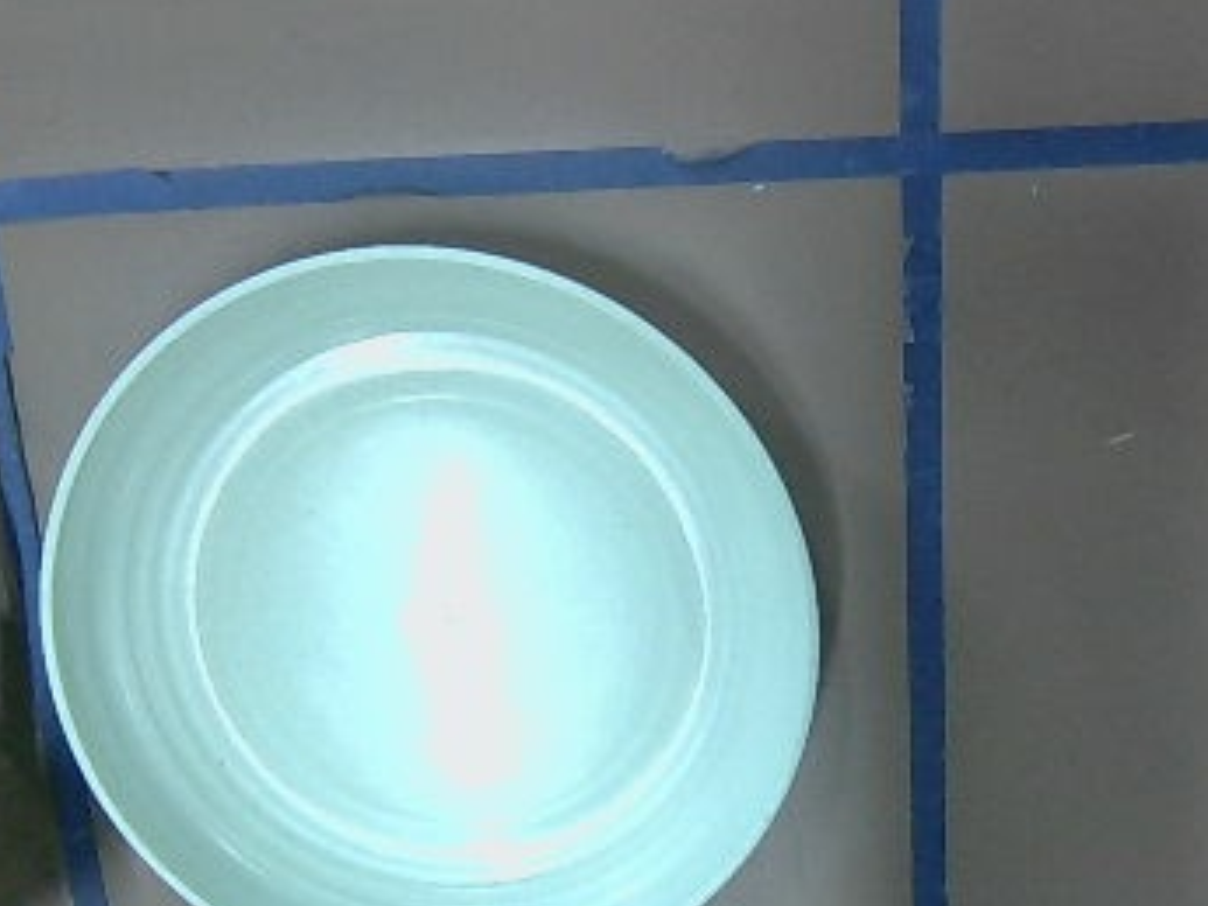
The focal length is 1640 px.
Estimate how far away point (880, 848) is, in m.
0.458
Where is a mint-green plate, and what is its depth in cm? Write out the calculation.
Position in the image: (432, 592)
Opposite edges: (43, 620), (814, 620)
Size in the image = 814 − 43 = 771 px
Actual size ≈ 19.4 cm
Depth = focal length × actual size ÷ size in the image = 1640 × 19.4 ÷ 771 = 41.3 cm
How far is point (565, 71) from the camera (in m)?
0.396
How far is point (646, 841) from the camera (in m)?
0.441
